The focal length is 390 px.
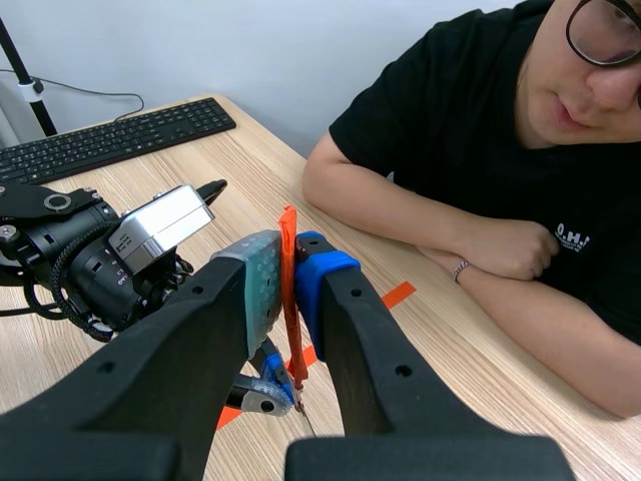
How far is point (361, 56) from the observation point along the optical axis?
825 mm

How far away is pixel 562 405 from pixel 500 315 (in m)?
0.12

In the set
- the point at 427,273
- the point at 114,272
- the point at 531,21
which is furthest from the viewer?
the point at 427,273

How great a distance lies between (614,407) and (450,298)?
21.2cm

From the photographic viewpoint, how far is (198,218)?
0.21 meters

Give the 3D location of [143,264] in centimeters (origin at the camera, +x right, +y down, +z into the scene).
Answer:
(-9.9, 1.4, 21.2)

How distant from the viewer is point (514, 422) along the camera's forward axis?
0.42 meters

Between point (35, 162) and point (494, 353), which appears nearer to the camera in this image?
point (494, 353)

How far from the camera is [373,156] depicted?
569mm

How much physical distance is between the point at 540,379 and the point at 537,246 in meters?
0.16

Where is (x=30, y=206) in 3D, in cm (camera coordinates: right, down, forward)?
(-19.4, -2.0, 25.3)

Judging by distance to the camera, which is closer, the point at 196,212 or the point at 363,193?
the point at 196,212

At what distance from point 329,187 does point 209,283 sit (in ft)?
1.68

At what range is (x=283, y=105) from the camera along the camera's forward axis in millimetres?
911

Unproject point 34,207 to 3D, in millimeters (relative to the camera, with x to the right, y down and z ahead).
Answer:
(-192, -20, 254)

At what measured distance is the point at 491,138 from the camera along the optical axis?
1.605 feet

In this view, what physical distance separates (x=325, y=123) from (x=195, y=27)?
0.34m

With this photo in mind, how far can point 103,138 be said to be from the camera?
719mm

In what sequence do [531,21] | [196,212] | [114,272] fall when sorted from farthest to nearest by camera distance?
[531,21], [114,272], [196,212]

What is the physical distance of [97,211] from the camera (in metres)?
0.28

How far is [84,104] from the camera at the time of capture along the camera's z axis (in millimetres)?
929

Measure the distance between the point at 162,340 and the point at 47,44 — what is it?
1044 millimetres
